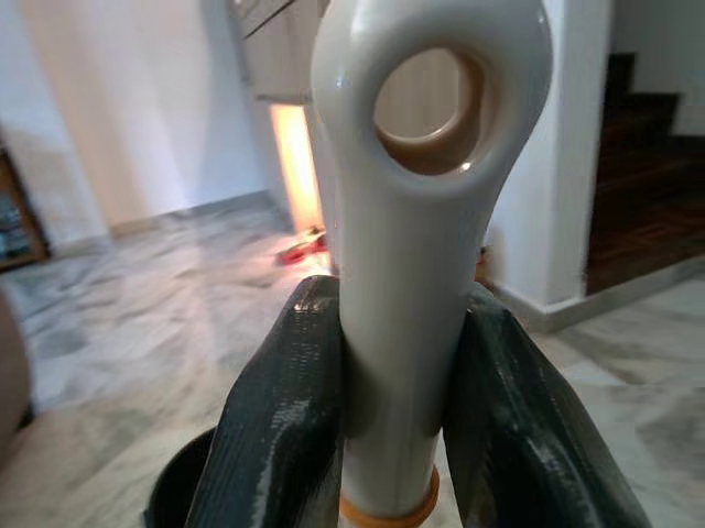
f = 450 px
In the real scene, the point at x=400, y=388 and the point at x=429, y=381 are separated by 0.2 inches, point to point.
The depth of the glossy cream dustpan handle @ x=413, y=220 is 2.4 inches.
The direct distance between the glossy cream dustpan handle @ x=413, y=220 and the point at x=437, y=416 works out to 1.7 inches.
The camera is separated from the point at x=429, y=381 by 2.9 inches.
The segment joining the point at x=457, y=245 and the point at x=408, y=405 has a length of 1.1 inches.
From the lens, the point at x=457, y=245 is about 2.6 inches away.
